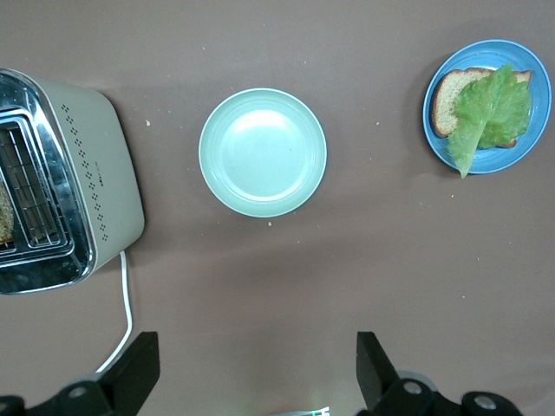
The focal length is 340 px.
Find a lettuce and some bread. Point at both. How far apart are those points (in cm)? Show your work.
Lettuce: at (492, 107), depth ≈ 48.5 cm
Bread: at (6, 210), depth ≈ 38.1 cm
Difference in the image plane ≈ 64.0 cm
Depth difference = 48.5 − 38.1 = 10.4 cm
Straight-line distance = √(difference in the image plane² + depth difference²) = √(64.0² + 10.4²) = 64.8 cm
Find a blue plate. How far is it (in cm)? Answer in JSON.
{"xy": [492, 54], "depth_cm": 50.9}
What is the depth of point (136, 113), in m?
0.53
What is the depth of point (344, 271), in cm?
59.3
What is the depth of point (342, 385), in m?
0.65
